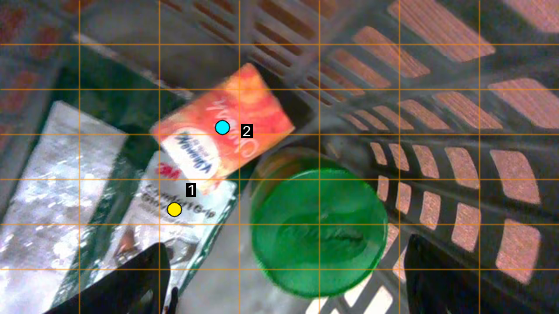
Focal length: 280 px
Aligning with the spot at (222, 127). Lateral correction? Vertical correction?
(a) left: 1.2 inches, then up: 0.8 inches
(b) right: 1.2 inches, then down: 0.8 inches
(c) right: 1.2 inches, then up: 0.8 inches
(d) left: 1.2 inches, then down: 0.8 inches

(a) left: 1.2 inches, then up: 0.8 inches

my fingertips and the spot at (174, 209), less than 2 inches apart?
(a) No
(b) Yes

(a) No

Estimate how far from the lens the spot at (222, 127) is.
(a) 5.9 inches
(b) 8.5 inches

(a) 5.9 inches

